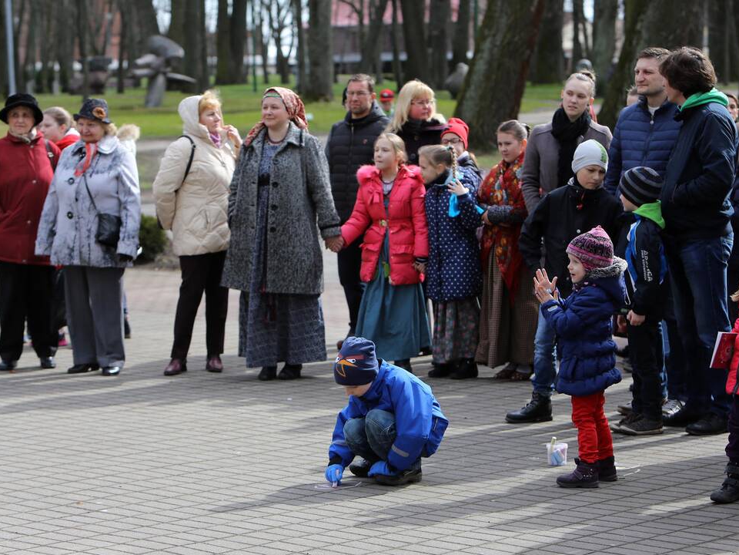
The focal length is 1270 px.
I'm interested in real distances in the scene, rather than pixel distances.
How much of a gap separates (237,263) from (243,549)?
14.1 ft

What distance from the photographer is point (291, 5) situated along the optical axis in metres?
58.0

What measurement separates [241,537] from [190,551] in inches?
10.7

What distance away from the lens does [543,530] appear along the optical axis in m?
5.38

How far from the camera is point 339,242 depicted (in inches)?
363

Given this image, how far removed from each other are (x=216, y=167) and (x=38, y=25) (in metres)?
56.1

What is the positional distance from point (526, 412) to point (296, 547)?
9.02ft

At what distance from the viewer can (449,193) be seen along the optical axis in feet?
29.5

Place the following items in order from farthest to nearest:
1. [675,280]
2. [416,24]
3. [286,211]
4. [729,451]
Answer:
[416,24], [286,211], [675,280], [729,451]

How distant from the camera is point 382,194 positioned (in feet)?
30.1

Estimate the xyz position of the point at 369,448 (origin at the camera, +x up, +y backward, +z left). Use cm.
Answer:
(-84, -628, 0)

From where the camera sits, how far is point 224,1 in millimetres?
45432

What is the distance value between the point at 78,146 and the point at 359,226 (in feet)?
7.32

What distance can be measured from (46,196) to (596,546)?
6.00 metres

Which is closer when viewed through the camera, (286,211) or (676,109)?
(676,109)

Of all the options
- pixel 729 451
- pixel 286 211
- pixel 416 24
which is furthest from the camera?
pixel 416 24

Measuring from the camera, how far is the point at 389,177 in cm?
922

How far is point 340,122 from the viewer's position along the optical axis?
1025 centimetres

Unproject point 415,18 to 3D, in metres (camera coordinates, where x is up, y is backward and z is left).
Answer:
(7.92, -38.99, -1.40)

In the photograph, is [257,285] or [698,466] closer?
[698,466]

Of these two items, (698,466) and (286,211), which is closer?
(698,466)

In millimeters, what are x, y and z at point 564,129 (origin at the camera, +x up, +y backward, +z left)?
(966, -8345, -1278)

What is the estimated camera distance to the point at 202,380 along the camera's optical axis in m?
9.33
